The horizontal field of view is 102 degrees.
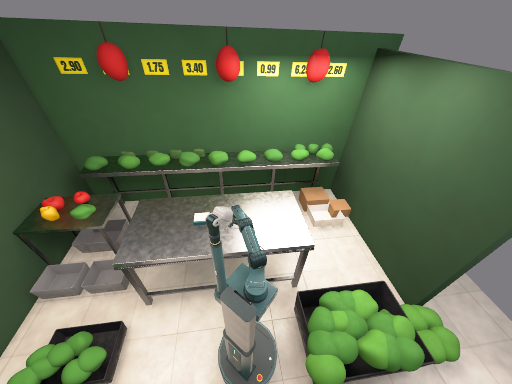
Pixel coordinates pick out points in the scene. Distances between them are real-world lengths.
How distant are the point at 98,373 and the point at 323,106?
3936 mm

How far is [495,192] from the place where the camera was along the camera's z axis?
1563 mm

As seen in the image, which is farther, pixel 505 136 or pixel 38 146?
pixel 38 146

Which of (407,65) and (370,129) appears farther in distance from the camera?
(370,129)

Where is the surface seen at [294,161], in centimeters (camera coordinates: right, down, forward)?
(57.6, -45.7, 311.7)

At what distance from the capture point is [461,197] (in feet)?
5.887

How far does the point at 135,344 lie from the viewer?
206.8cm

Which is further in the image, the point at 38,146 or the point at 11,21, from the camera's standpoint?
the point at 38,146

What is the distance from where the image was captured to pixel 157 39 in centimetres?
229.8

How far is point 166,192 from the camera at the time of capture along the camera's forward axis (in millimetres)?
3631

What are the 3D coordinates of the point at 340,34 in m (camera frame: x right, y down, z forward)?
(1.015, -1.892, 2.501)

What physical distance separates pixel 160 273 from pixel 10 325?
4.523 feet

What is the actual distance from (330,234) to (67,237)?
374.8cm

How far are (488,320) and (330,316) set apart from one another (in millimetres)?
2094

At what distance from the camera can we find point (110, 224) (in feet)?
9.989

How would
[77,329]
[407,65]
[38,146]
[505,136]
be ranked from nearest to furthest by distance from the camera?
[505,136] → [77,329] → [407,65] → [38,146]

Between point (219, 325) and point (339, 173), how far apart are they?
298.9cm

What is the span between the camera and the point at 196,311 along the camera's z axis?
91.32 inches

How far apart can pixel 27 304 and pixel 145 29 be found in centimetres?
321.5

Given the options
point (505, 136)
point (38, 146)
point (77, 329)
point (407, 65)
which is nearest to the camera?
point (505, 136)

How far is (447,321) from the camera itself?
2333mm

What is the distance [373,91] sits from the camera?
2.767 m

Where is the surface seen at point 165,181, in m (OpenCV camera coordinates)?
(-1.476, -0.171, 3.397)
